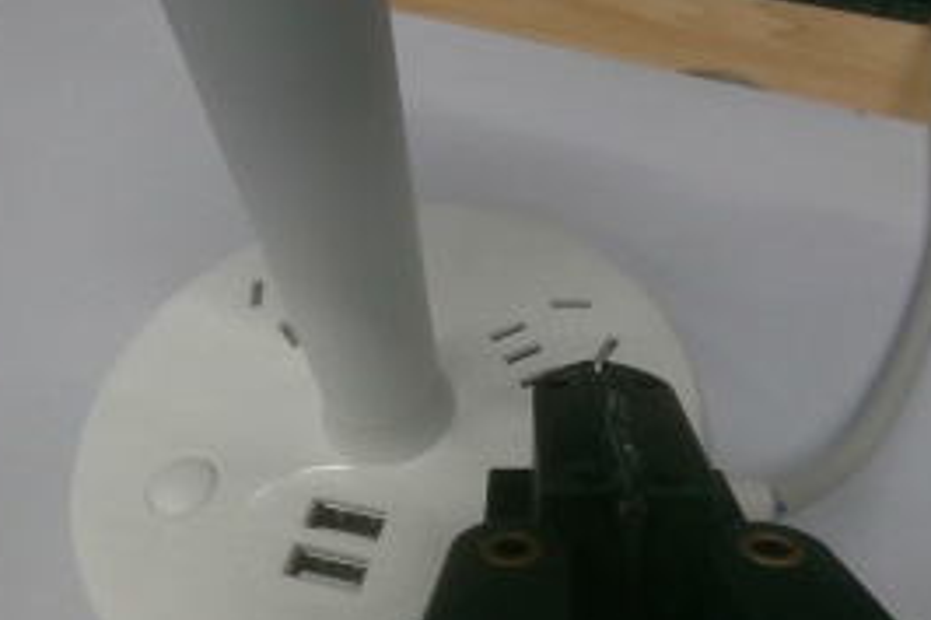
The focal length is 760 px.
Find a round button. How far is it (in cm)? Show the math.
Position in the image: (183, 485)
Edge pixels: (148, 486), (215, 486)
Size in the image = 215 - 148 = 67 px
Actual size ≈ 1.2 cm
Depth = focal length · actual size / size in the image = 760 · 1.2 / 67 = 13.6 cm
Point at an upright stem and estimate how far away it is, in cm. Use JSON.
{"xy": [302, 194], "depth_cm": 9.1}
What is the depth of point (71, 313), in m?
0.197
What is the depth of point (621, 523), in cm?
7.8
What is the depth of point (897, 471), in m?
0.167
